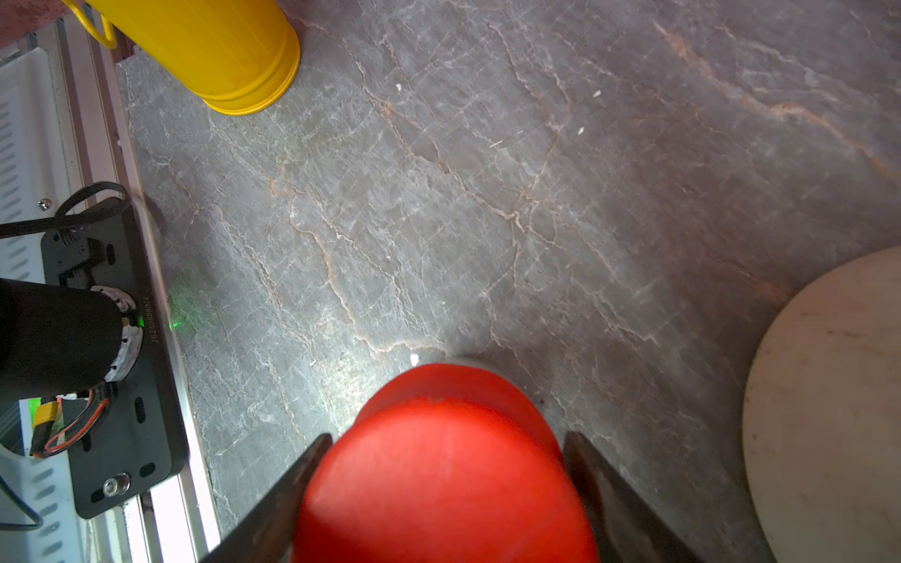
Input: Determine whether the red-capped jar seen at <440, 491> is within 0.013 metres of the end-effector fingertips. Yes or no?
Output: no
